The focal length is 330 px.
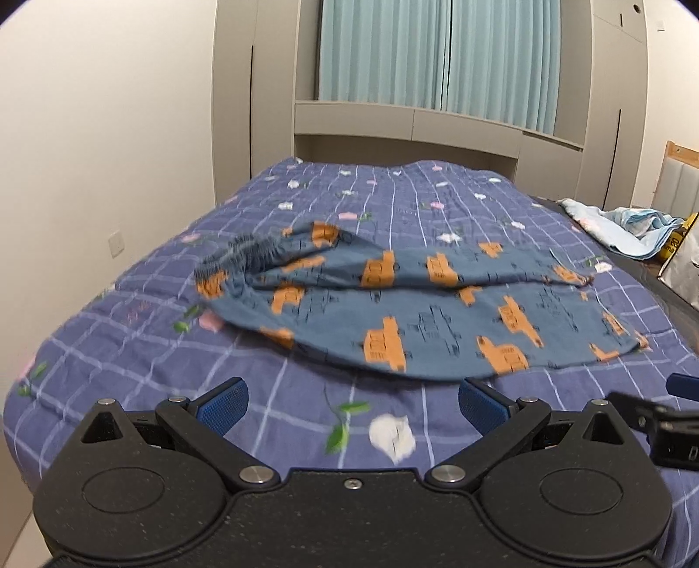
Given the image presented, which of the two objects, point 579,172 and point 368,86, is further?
point 368,86

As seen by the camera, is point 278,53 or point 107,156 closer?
point 107,156

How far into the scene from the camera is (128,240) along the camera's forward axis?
121.6 centimetres

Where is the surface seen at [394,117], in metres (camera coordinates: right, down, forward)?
(0.230, -1.059, 1.667)

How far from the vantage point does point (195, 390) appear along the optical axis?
270 millimetres

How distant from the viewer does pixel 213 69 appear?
154.3 cm

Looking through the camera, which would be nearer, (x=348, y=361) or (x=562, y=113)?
(x=348, y=361)

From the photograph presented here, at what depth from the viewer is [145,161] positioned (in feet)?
4.02

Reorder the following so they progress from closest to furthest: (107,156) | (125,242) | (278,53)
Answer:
(107,156), (125,242), (278,53)

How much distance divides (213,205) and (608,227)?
219.8 cm

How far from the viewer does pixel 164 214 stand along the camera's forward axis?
145.8 centimetres

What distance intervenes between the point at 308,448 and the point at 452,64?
246.6 cm

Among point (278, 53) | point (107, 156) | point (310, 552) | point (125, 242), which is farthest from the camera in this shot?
point (278, 53)

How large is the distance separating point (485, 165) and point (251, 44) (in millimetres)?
1657

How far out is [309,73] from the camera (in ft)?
6.04

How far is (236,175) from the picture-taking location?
1915mm

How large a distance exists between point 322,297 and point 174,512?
1.256 ft

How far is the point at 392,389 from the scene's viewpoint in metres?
0.30

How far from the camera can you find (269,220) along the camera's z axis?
684mm

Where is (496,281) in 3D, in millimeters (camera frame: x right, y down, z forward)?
(212, -30, 458)

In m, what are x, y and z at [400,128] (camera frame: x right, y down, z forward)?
(0.264, -0.998, 1.698)

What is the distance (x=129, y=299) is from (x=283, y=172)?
94.7 centimetres

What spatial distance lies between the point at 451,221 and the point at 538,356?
49.0 centimetres
